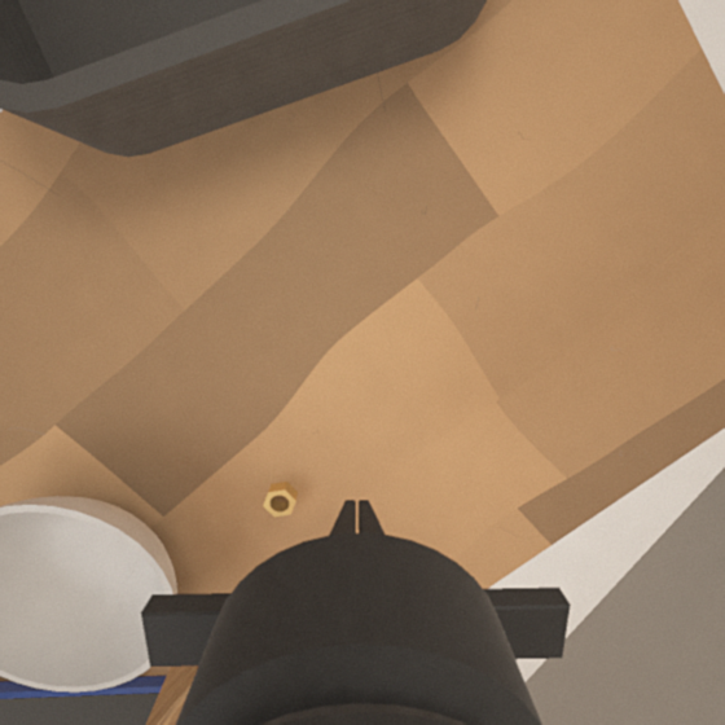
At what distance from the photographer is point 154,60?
0.294 feet

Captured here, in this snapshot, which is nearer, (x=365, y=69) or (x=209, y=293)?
(x=365, y=69)

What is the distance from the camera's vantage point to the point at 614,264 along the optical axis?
150 millimetres

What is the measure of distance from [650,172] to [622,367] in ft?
0.249

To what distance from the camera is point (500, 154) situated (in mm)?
138

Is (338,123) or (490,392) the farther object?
(490,392)

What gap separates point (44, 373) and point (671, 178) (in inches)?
10.11

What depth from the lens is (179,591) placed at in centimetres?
18.6

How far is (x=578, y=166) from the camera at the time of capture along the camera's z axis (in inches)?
5.50

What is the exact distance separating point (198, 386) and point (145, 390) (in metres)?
0.022

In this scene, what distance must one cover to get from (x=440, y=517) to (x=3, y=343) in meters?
0.200

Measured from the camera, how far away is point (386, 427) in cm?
16.6

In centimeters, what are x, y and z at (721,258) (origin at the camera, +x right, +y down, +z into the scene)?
(14.4, -4.2, 15.1)

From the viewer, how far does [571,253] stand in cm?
14.8

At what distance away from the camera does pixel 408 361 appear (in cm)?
15.8

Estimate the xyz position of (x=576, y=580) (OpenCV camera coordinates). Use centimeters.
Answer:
(11.1, 11.3, 19.5)

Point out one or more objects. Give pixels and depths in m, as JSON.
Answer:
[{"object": "nut", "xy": [277, 505], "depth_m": 0.171}, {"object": "bowl", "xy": [75, 592], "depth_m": 0.179}]
